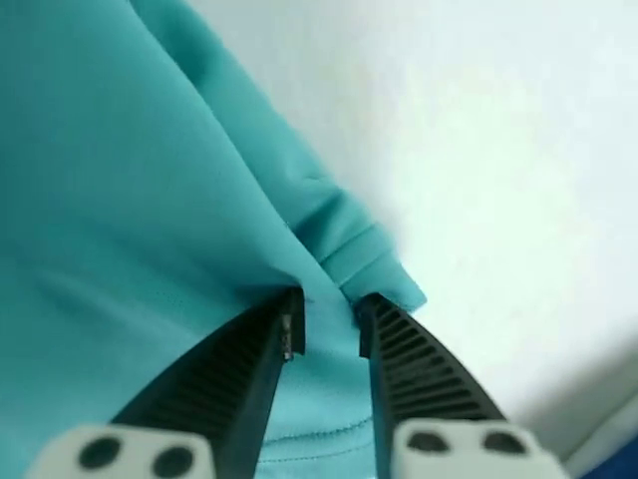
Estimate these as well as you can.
The picture puts the spot at (212, 109) at a depth of 11.9 centimetres.
The picture puts the spot at (562, 332) at a depth of 15.1 centimetres.
The picture puts the spot at (604, 367) at a depth of 15.6 centimetres.
The picture puts the spot at (495, 364) at a depth of 15.6 centimetres.
The picture puts the spot at (285, 90) at a depth of 12.4 centimetres.
The picture puts the spot at (351, 443) at a depth of 16.1 centimetres.
Measured from the camera, the spot at (510, 319) is 14.9 centimetres away.
The 3D distance between the spot at (212, 109) and the spot at (495, 364) comes to 12.3 centimetres.
